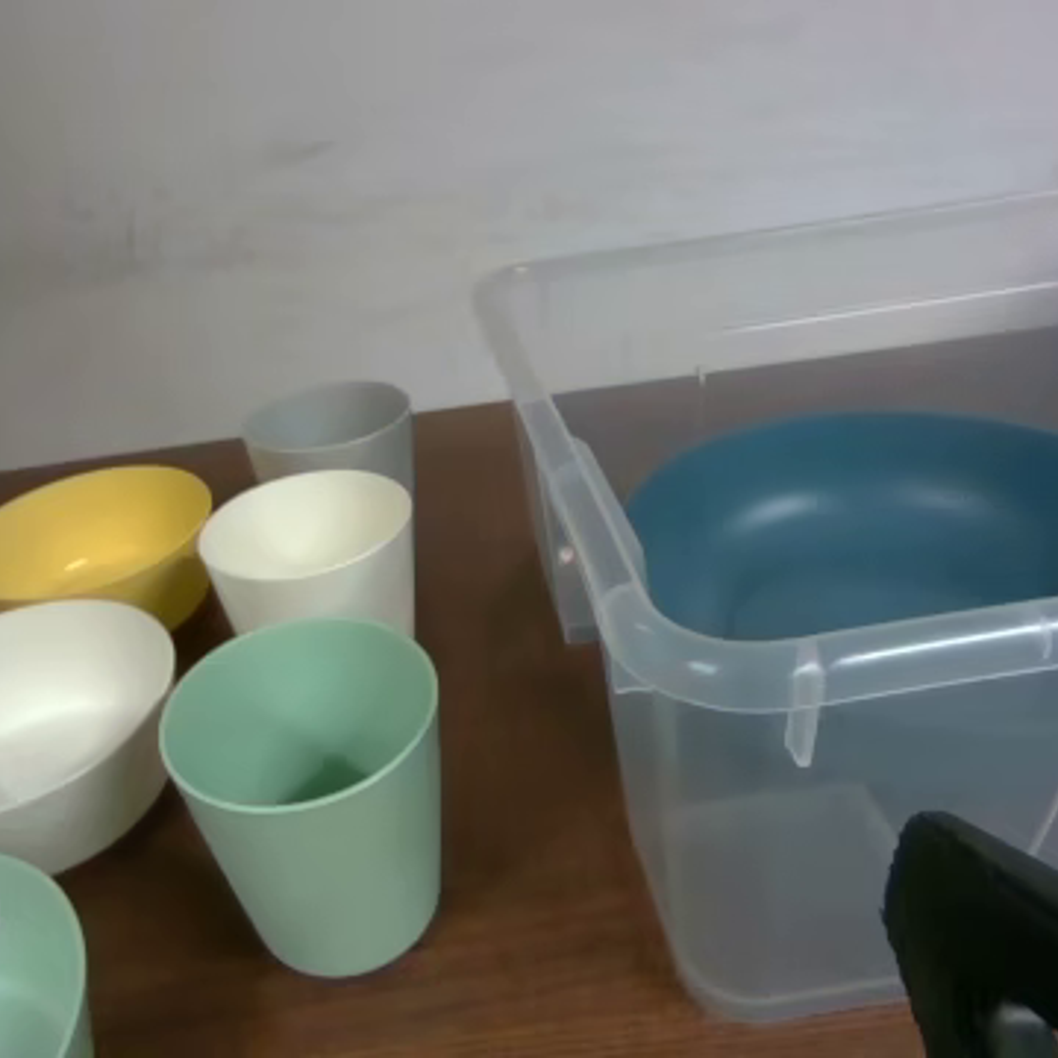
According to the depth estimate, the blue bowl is forty-one centimetres from the camera.
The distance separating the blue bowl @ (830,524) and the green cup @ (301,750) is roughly twenty-five centimetres.
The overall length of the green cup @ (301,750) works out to ten centimetres.
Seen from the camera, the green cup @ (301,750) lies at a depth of thirty centimetres.
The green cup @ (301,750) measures six centimetres across.
